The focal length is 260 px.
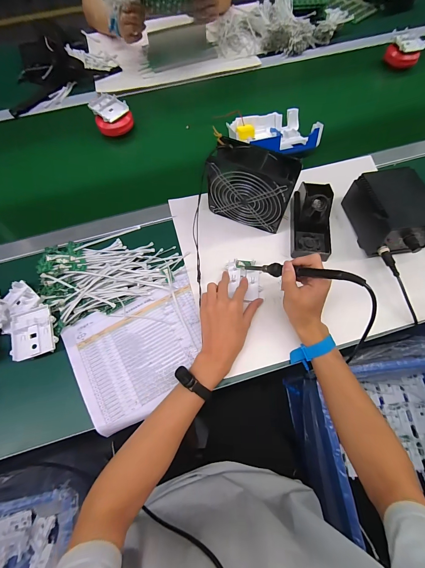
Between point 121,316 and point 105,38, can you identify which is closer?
point 121,316

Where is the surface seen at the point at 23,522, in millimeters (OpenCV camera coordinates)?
(-491, 619, 682)

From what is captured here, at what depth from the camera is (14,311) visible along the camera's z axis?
0.46 meters

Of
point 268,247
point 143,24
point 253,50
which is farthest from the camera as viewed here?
point 253,50

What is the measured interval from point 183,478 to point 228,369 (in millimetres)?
263

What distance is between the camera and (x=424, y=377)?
0.76 metres

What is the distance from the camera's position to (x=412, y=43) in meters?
0.67

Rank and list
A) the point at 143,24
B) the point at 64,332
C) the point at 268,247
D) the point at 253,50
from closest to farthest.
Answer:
the point at 64,332
the point at 268,247
the point at 143,24
the point at 253,50

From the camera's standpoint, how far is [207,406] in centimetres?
67.4

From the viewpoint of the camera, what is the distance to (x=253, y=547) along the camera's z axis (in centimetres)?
31.4

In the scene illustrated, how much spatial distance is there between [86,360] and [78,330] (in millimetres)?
55

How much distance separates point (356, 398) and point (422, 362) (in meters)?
0.32

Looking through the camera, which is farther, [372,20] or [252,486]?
[372,20]

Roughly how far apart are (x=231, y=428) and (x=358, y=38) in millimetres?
1138

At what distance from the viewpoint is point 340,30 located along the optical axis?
760 mm

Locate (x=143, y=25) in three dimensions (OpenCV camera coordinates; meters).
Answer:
(-0.181, -0.677, 0.687)

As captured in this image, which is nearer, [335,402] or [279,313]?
[335,402]

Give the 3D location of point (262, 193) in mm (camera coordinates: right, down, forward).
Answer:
(84, -153, 443)

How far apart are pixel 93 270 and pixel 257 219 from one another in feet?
1.06

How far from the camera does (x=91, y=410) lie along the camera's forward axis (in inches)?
16.16

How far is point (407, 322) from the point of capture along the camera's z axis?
1.527 feet

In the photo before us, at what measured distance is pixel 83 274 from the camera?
47.6 cm

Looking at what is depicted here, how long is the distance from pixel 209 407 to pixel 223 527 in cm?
31.8
